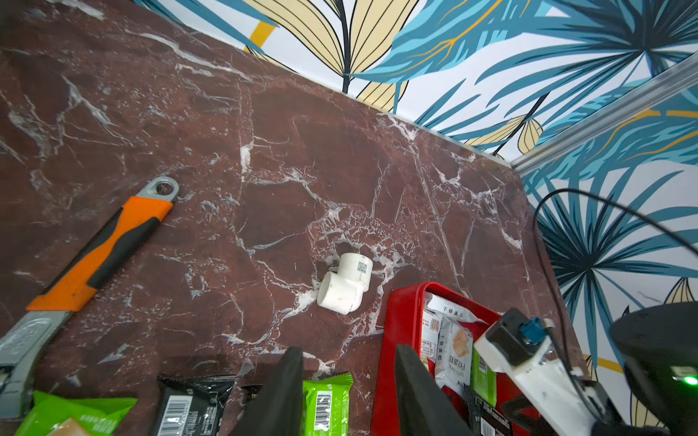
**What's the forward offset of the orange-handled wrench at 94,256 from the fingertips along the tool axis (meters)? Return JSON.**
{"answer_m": 0.087}

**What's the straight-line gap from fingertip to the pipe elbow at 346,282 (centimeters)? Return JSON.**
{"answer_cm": 15.5}

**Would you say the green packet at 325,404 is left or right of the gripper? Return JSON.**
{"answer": "left"}

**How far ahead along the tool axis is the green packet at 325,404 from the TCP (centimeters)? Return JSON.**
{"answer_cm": 6.1}

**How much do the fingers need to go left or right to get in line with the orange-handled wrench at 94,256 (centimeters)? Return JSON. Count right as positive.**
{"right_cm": -18.8}

